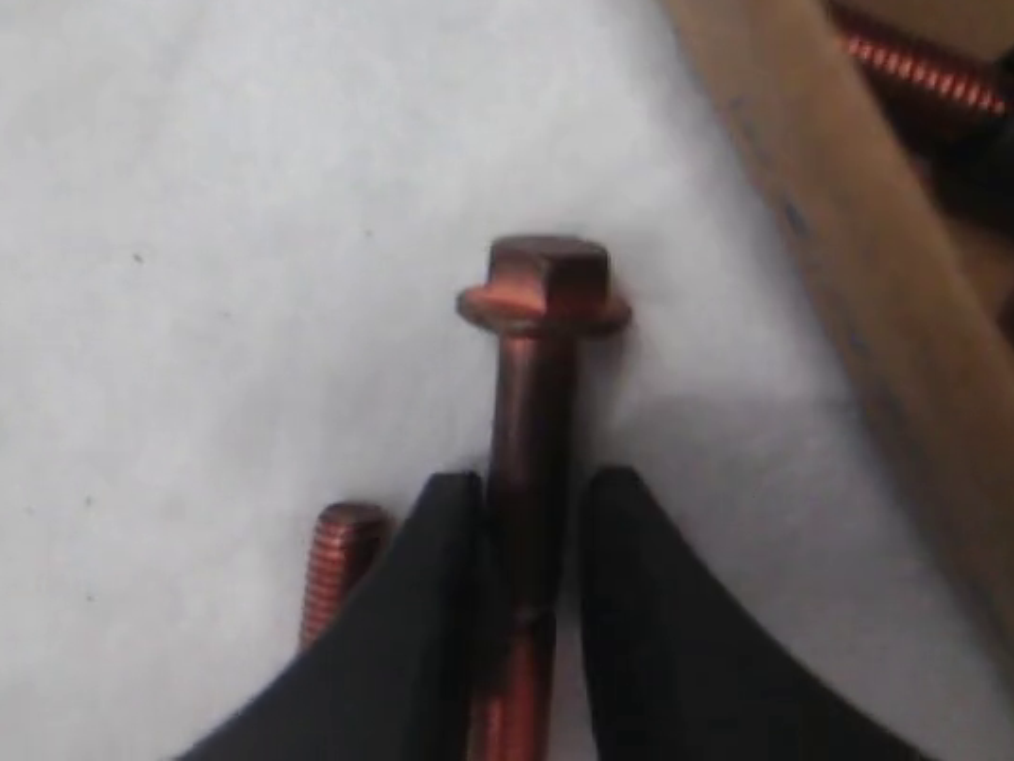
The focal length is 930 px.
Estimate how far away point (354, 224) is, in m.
0.119
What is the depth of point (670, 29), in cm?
11.3
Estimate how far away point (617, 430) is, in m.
0.121
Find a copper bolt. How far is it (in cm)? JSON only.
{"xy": [350, 529], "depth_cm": 11.4}
